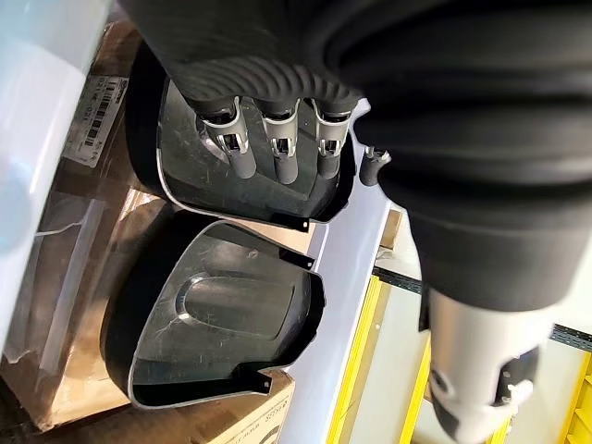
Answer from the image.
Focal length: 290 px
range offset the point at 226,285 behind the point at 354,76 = 0.262 m
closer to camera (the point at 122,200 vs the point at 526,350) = The point at 526,350
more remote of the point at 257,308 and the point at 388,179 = The point at 257,308
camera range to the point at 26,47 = 0.129 m
